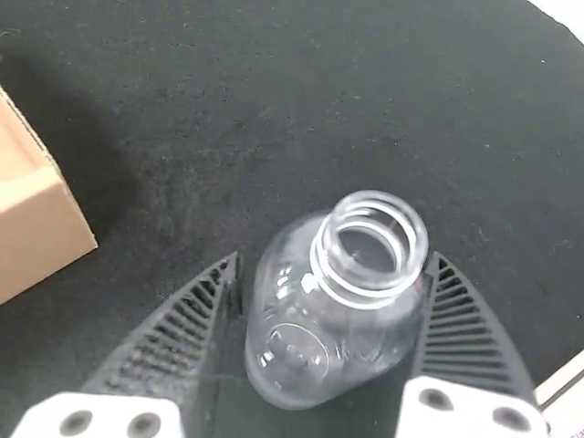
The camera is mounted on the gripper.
The distance between the lens and point <193, 194> is 7.6 in.
In this image, the depth of point <69, 337> is roughly 6.1 in.
The distance between the lens and point <180, 116> is 8.4 in.
Measured from the camera, point <22, 223> is 5.1 in away.
From where the picture was taken, point <23, 330> is about 6.0 in away.
In this image, the depth of point <124, 368> is roughly 3.5 in.
The depth of point <192, 238> is 7.1 in.
